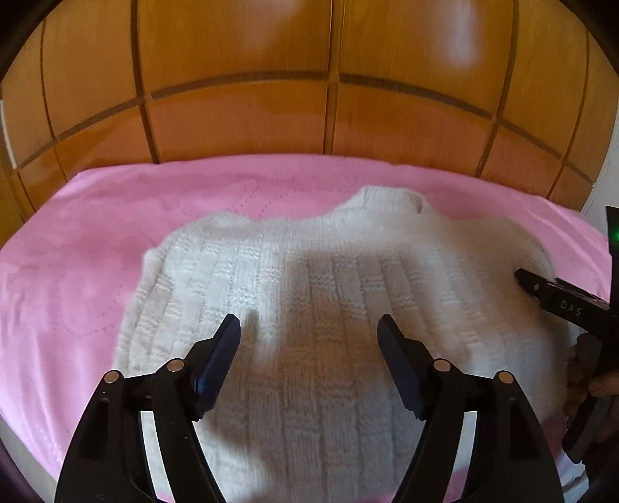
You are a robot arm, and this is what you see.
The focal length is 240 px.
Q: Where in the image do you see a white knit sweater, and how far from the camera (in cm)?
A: (328, 308), 14.5 cm
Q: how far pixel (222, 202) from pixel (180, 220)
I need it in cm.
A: 6.1 cm
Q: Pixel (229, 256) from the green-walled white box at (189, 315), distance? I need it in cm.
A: not visible
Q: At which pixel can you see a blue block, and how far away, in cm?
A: blue block not found
